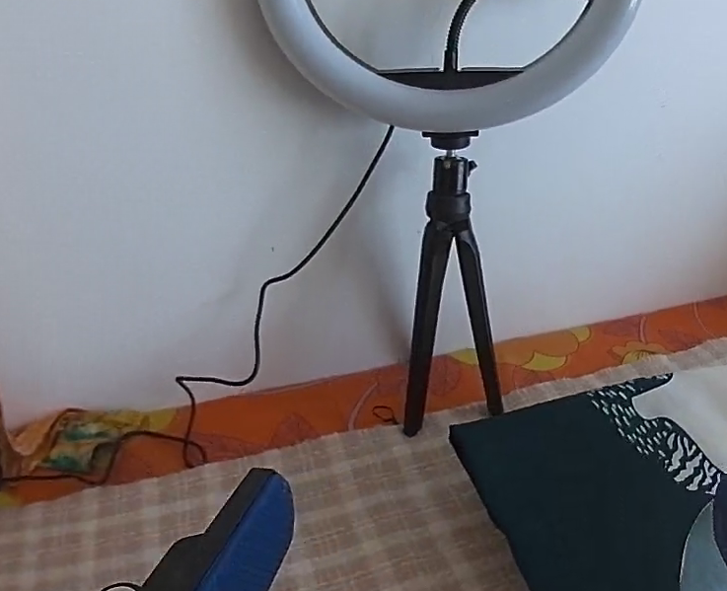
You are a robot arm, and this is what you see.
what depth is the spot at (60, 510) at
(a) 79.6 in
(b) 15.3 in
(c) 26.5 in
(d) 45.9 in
(b)
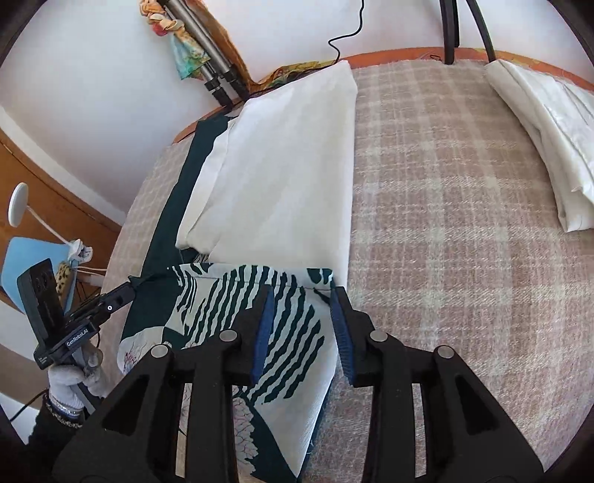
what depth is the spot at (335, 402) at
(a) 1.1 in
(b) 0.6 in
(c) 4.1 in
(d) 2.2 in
(c)
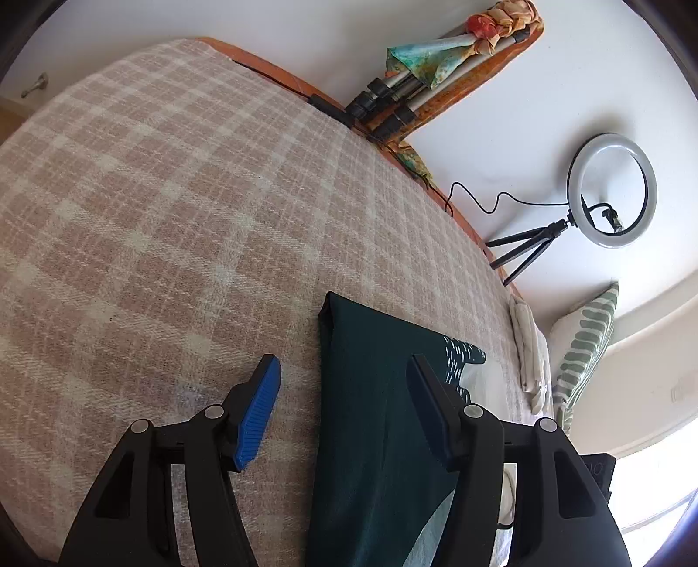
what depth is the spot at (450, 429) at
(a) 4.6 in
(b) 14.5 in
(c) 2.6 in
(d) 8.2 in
(c)
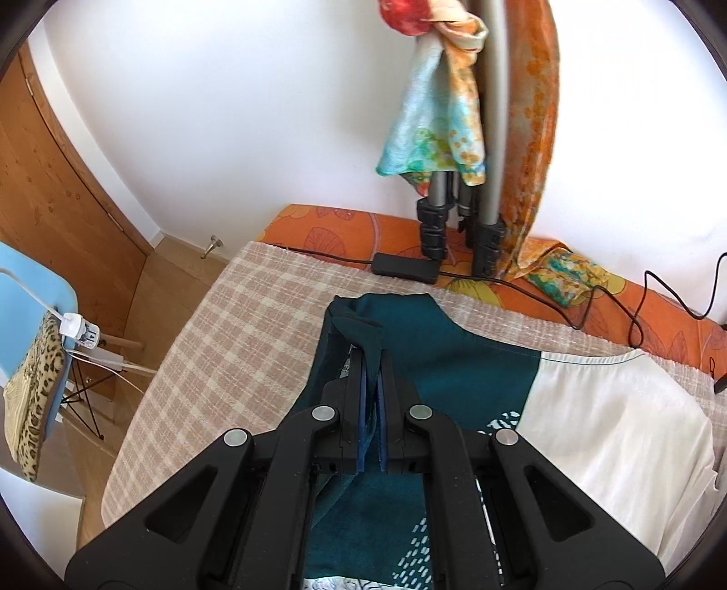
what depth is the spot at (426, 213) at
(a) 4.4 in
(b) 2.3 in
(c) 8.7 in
(c)
